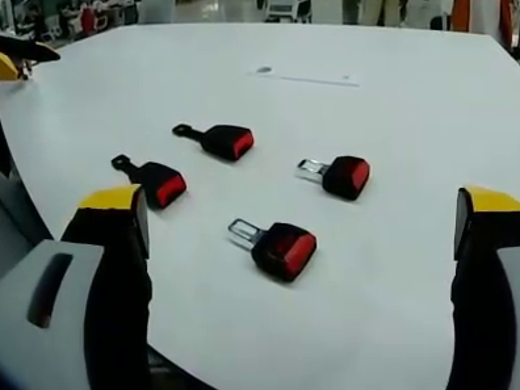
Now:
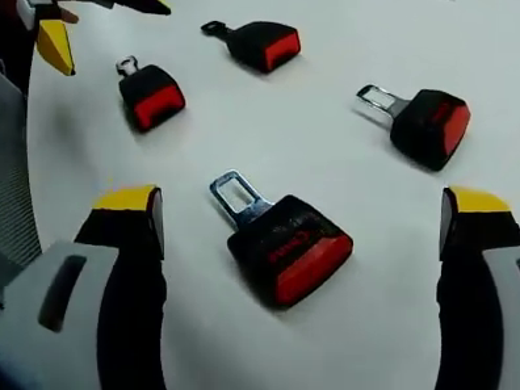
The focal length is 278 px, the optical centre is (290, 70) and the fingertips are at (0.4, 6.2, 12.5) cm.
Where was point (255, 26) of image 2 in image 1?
[219, 129]
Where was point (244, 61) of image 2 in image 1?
[216, 154]
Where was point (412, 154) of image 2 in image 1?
[338, 193]
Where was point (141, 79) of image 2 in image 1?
[147, 173]
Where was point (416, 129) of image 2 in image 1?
[337, 179]
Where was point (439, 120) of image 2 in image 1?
[348, 172]
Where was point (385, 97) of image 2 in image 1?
[316, 165]
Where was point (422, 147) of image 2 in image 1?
[343, 188]
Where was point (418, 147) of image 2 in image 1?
[340, 189]
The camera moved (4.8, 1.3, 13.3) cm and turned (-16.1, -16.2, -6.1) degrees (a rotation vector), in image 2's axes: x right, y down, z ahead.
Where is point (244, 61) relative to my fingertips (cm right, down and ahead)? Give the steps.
Match in image 1: (216, 154)
Lens distortion: too large to triangulate
Depth ≈ 28.4 cm
Right of the camera = (x - centre x) * depth / focal length = (244 - 290) * 28.4 / 278 = -4.7 cm
Down from the camera = (y - centre y) * depth / focal length = (61 - 70) * 28.4 / 278 = -0.9 cm
Offset = (right, down, depth) - fingertips = (-4.7, -0.9, 28.4) - (0.4, 6.2, 12.5) = (-5.1, -7.1, 15.9) cm
Would the fingertips close on that exact spot? no
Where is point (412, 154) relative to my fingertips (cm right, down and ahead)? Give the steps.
Match in image 1: (338, 193)
Lens distortion: too large to triangulate
Depth ≈ 16.6 cm
Right of the camera ≈ 8.2 cm
Down from the camera ≈ 5.6 cm
Offset = (right, down, depth) - fingertips = (8.2, 5.6, 16.6) - (0.4, 6.2, 12.5) = (7.8, -0.6, 4.1) cm
Would the fingertips close on that exact spot? no
